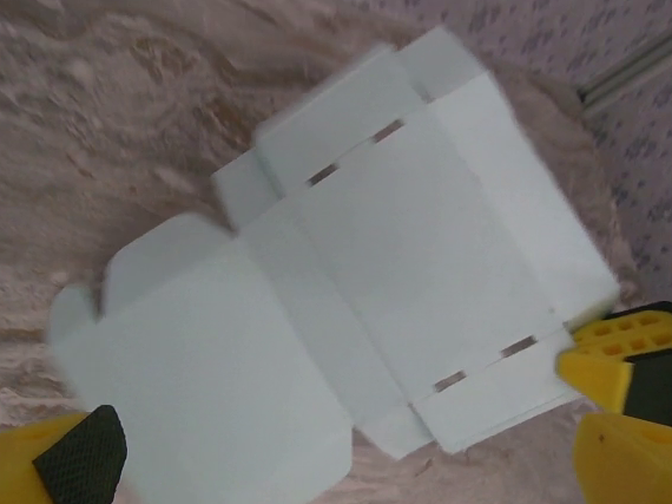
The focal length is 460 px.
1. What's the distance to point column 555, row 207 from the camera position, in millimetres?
About 258 millimetres.
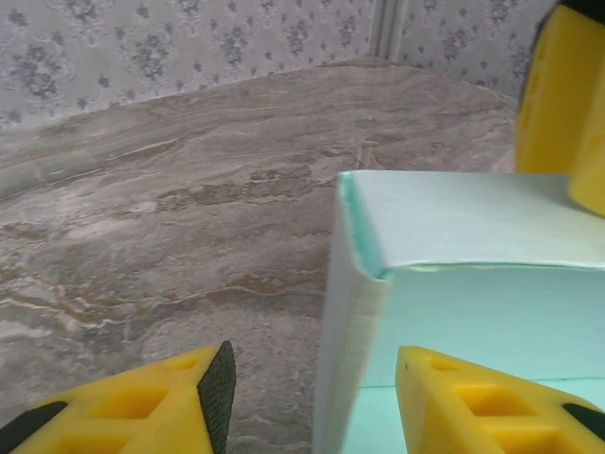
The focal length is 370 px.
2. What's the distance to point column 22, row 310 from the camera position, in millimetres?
About 178 millimetres.
